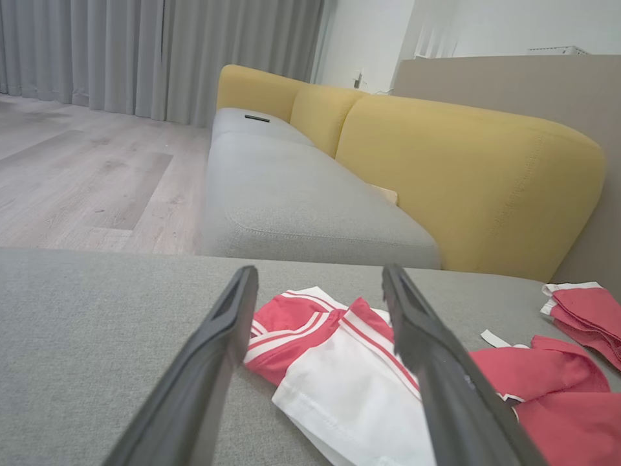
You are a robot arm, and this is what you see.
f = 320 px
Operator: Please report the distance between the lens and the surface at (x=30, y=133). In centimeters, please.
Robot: 199.9 cm
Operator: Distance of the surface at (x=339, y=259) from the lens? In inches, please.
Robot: 27.2 in
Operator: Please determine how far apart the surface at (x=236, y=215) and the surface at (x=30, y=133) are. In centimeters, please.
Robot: 218.3 cm
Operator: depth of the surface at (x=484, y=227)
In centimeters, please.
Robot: 75.3 cm
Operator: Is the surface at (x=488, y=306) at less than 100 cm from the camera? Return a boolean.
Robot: true
